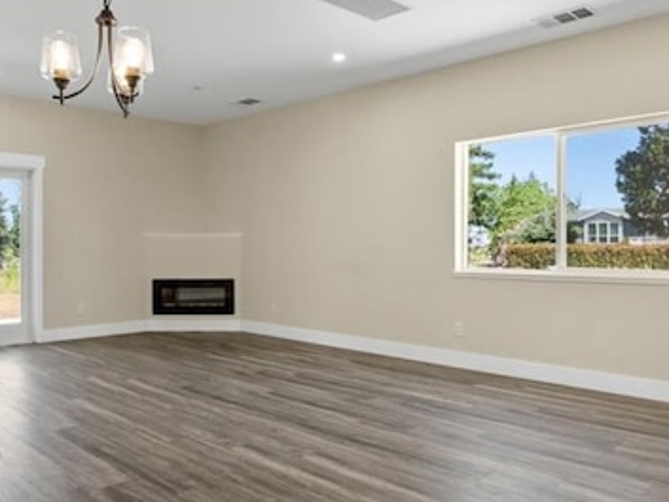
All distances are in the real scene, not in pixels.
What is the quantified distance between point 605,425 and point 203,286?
545 centimetres

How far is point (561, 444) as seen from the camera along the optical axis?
3613mm

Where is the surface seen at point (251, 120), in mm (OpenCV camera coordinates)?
(-1129, -1746, 7874)

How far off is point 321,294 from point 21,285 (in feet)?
11.6

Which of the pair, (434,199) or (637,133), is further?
(434,199)

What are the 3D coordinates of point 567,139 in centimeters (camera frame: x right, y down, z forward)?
(198, -96, 526)

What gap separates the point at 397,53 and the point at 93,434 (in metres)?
3.99

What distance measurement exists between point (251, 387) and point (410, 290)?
205 cm

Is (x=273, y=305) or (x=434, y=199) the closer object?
(x=434, y=199)

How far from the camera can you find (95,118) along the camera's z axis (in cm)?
731

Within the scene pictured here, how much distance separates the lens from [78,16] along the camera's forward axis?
426cm

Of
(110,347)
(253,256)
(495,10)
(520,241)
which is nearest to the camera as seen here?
(495,10)

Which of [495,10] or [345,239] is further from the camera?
[345,239]

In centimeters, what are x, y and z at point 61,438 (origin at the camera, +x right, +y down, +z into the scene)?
(-164, 112, 348)

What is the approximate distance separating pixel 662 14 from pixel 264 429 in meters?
4.16

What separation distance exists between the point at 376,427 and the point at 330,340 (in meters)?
3.04

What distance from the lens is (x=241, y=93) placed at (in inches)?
266

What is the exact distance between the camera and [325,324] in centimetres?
697

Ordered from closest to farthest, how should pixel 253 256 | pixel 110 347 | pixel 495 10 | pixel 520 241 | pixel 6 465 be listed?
pixel 6 465 → pixel 495 10 → pixel 520 241 → pixel 110 347 → pixel 253 256

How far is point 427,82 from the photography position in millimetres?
6014

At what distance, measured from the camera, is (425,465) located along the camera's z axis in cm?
321

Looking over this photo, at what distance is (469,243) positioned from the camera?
5.91 metres

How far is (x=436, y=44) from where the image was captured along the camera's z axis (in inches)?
204
